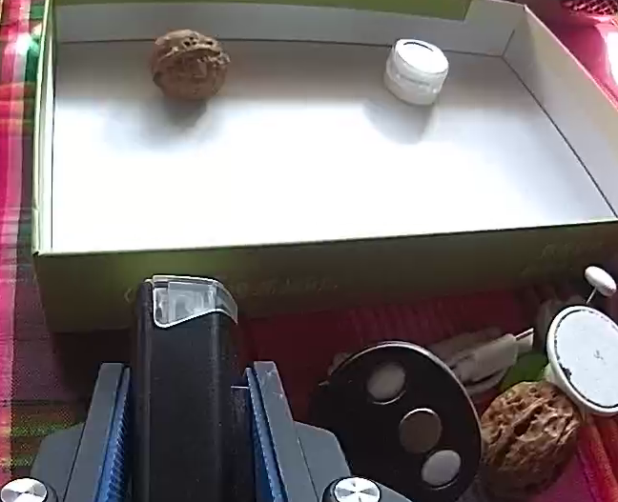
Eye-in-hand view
more distant: pixel (271, 221) or pixel (246, 463):
pixel (271, 221)
depth margin pixel (48, 4) over pixel (3, 420):
2.3 inches
pixel (244, 81) distance from lens:
9.3 inches
